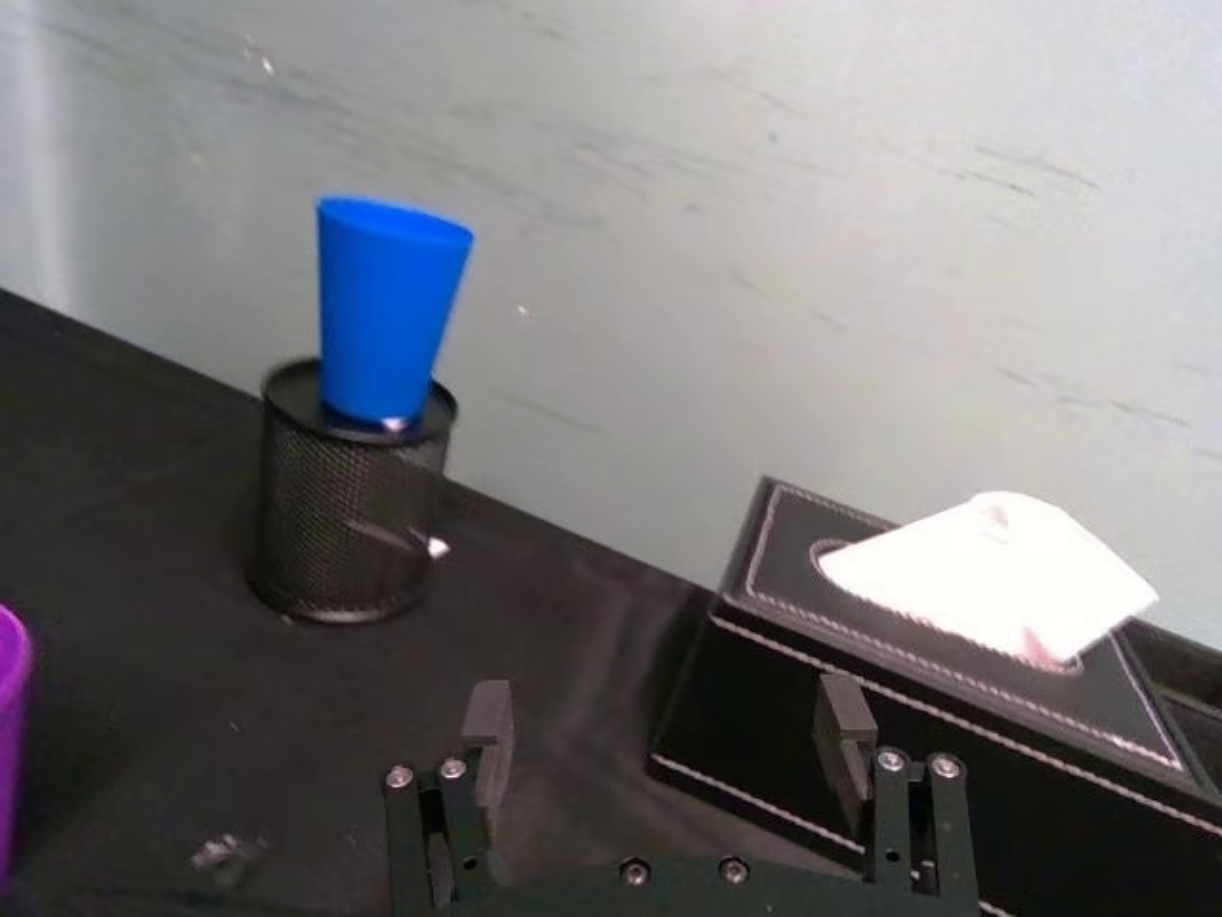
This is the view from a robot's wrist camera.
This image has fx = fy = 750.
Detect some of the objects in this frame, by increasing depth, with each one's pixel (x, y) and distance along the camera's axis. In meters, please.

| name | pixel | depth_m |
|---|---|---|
| black leather tissue box | [1085, 797] | 0.253 |
| blue plastic cup | [390, 274] | 0.285 |
| white tissue | [1014, 574] | 0.294 |
| black mesh pen holder | [348, 511] | 0.316 |

